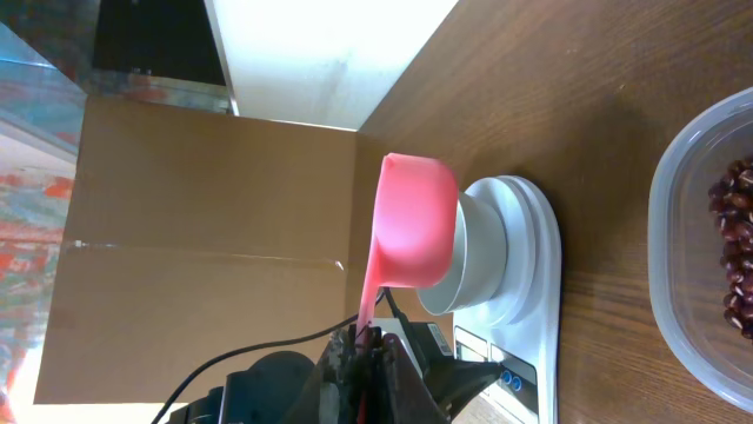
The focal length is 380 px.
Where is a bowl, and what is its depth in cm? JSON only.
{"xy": [710, 346], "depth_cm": 15.0}
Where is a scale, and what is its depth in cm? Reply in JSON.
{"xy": [506, 330], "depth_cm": 34.5}
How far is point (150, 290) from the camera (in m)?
1.018
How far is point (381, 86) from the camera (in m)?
0.871
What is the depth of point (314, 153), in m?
1.173
